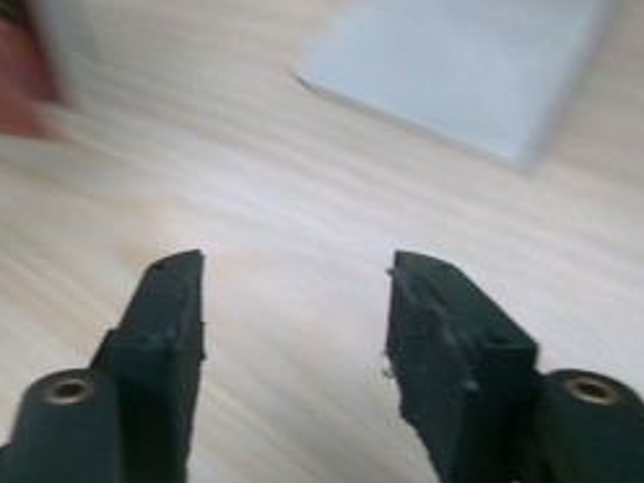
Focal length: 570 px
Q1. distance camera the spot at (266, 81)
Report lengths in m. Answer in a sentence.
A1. It's about 0.202 metres away.

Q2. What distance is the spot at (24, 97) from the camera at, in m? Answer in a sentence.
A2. It's about 0.140 metres away.

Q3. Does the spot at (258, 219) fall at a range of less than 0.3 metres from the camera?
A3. yes

